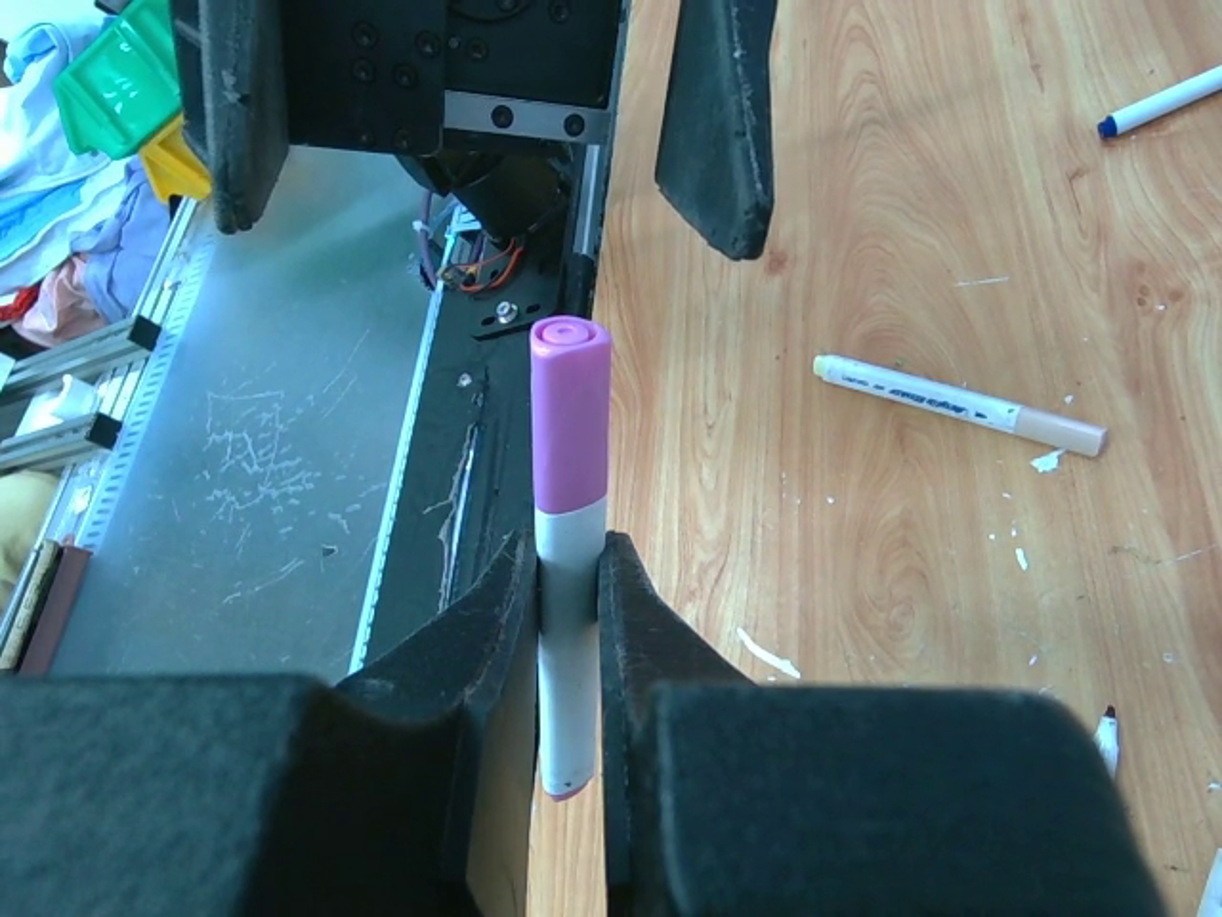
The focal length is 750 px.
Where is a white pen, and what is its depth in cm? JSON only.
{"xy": [1058, 430], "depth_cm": 28.9}
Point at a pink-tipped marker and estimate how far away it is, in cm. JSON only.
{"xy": [569, 348], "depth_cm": 10.4}
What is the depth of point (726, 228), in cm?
15.0
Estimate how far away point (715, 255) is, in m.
0.427
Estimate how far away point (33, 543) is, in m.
0.710
